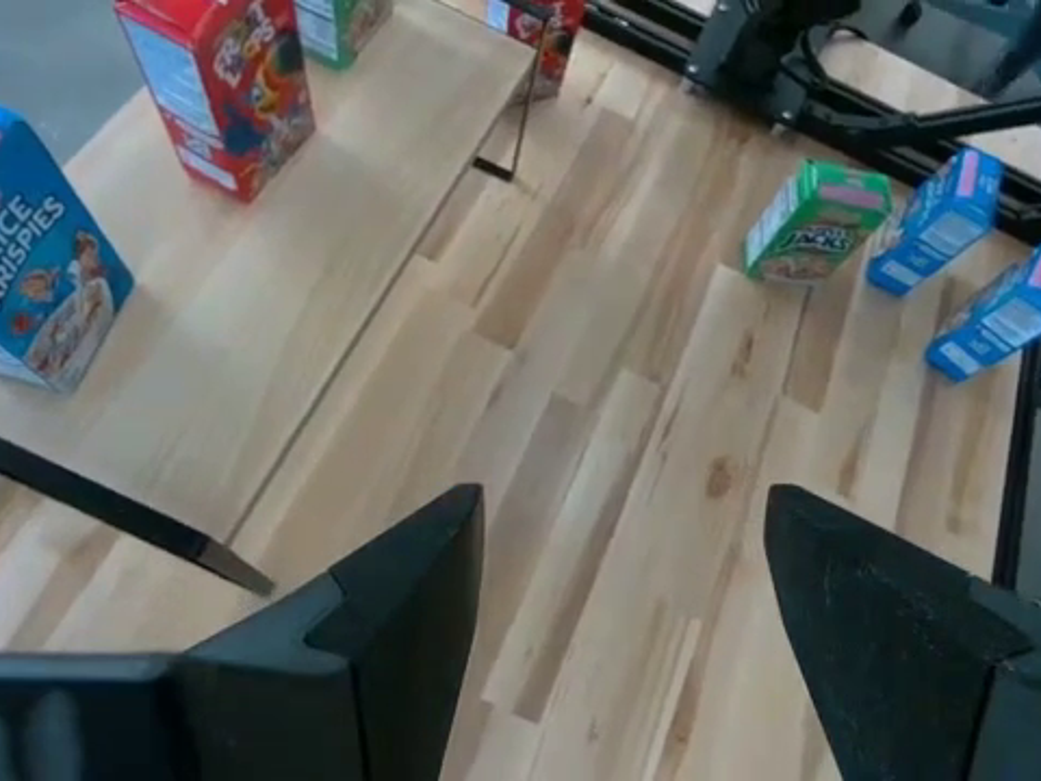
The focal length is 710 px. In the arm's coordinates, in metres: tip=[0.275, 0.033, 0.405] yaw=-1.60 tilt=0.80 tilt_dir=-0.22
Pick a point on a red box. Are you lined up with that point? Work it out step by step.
Red box: at (215, 46)
Going straight down, the gripper lands at: (473, 675)
Offset right in the image ≈ -0.150 m
Offset up in the image ≈ 0.256 m
Image right, in the arm's axes = (cos(yaw), sin(yaw)) = (cos(-1.60), sin(-1.60)) = (-0.029, -1.000)
Image up, in the arm's axes = (-sin(yaw), cos(yaw)) = (1.000, -0.029)
Move = offset right × image right + offset up × image up = -0.150 × (-0.029, -1.000) + 0.256 × (1.000, -0.029) = (0.260, 0.143) m
Target = tip + move = (0.275, 0.033) + (0.260, 0.143) = (0.535, 0.176) m
Length of the move = √(0.260² + 0.143²) = 0.297 m
Lined up (within 0.02 m)? 0.297 ≥ 0.02, so no
